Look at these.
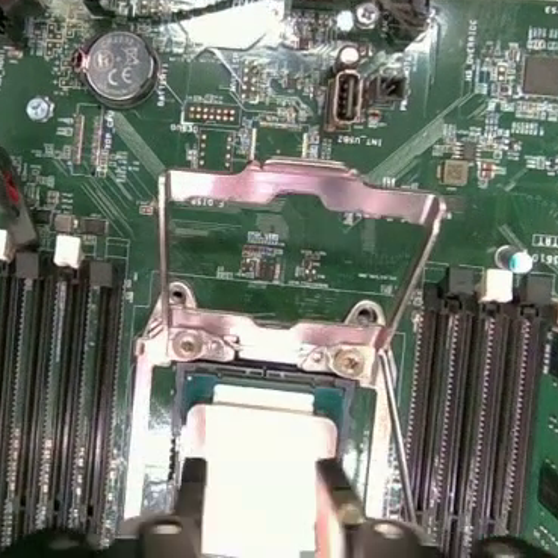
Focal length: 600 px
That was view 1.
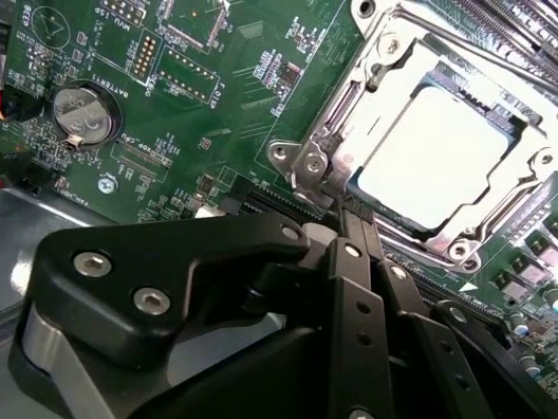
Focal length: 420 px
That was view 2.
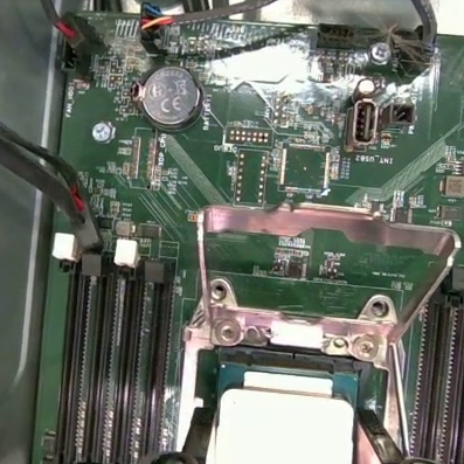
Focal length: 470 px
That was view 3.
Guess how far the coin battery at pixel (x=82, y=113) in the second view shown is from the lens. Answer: Close to 144 mm.
